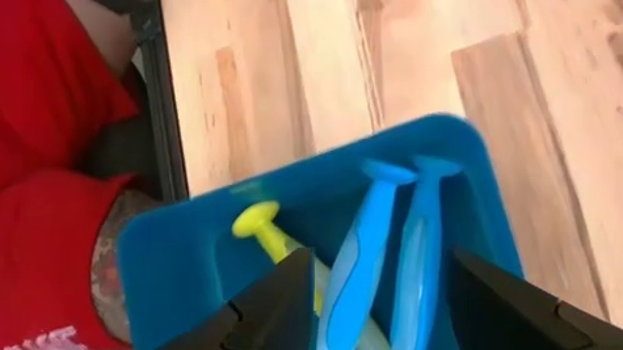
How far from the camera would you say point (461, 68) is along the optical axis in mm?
229

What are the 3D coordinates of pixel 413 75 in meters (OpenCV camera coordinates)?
(0.059, -0.057, 0.240)

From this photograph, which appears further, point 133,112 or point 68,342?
point 133,112

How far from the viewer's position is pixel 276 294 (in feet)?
0.253

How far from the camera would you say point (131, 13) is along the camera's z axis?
309mm

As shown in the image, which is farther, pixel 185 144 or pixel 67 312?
pixel 67 312

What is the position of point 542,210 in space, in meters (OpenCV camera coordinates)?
(0.118, 0.018, 0.207)

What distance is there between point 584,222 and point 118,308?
0.456 metres

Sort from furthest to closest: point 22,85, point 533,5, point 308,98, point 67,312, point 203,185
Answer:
point 22,85 → point 67,312 → point 203,185 → point 308,98 → point 533,5

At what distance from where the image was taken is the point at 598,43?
0.663 feet

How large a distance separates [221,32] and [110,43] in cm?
38.8

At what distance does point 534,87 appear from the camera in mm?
213

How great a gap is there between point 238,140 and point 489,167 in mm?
173

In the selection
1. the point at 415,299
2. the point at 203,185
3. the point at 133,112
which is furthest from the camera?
the point at 133,112

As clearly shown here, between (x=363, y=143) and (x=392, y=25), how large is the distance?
0.102 metres

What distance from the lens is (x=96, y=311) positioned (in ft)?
1.578

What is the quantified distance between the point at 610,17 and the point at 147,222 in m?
0.256

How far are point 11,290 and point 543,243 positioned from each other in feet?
1.820

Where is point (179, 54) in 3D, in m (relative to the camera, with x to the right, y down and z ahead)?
(-0.092, -0.085, 0.309)

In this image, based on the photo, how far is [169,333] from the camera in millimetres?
238

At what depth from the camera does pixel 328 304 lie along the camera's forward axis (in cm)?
20.3

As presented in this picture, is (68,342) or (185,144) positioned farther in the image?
(68,342)

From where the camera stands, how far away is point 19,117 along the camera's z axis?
0.573 m
